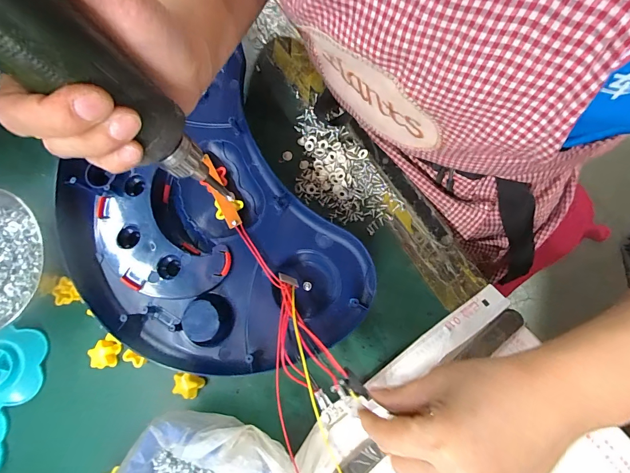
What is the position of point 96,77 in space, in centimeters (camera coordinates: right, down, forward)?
(-9.6, -7.0, 14.7)

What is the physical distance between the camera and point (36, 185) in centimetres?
37.8

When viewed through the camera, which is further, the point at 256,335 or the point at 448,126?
the point at 256,335

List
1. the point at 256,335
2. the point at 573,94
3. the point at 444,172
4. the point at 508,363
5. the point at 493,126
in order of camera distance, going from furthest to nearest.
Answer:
the point at 444,172 > the point at 256,335 > the point at 508,363 > the point at 493,126 > the point at 573,94

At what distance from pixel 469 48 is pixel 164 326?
288 millimetres

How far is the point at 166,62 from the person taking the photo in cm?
17.7

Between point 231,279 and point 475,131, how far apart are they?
0.705 ft

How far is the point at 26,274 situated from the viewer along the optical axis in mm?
293

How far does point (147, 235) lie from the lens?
30.1 cm

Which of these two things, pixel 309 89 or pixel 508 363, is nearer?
pixel 508 363

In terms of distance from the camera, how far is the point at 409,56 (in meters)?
0.17

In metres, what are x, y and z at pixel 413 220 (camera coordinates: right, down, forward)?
(0.093, -0.015, 0.315)

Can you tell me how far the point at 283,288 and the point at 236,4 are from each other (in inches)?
8.52

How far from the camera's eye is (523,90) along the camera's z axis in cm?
15.3

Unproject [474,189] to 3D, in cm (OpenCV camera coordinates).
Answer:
(15.2, -4.4, 31.9)

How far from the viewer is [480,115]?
0.18 m

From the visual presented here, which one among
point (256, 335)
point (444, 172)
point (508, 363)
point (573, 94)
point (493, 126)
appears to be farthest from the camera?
point (444, 172)

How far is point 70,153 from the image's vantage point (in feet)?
0.54

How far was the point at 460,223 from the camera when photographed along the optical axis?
1.035 feet

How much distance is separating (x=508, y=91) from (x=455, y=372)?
162 mm

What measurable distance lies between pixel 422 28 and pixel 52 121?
0.17m

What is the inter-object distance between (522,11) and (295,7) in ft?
0.42

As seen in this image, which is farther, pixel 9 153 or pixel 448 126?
pixel 9 153
